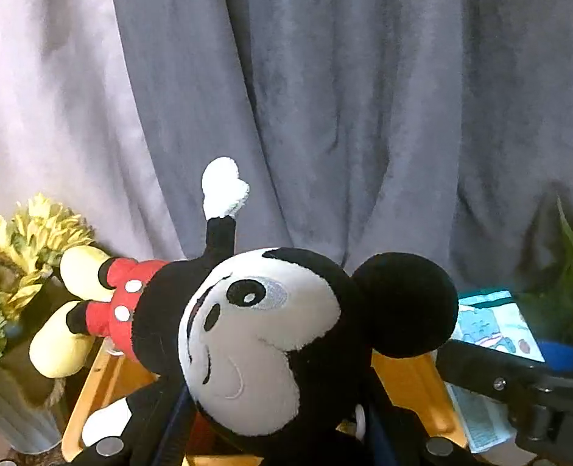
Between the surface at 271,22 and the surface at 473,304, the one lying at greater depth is the surface at 271,22.
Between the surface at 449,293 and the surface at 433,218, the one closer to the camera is the surface at 449,293.
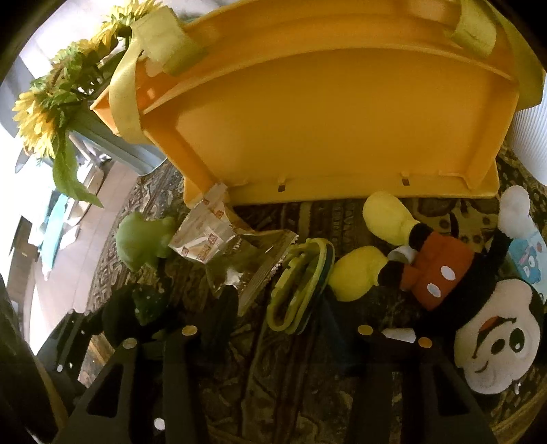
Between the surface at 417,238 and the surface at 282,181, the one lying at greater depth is the surface at 282,181.
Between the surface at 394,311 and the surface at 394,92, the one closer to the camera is the surface at 394,92.
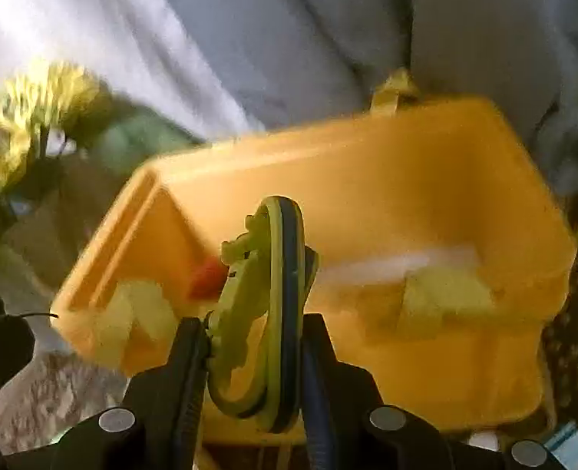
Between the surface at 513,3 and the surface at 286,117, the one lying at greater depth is the surface at 286,117.
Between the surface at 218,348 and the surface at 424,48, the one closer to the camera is the surface at 218,348.
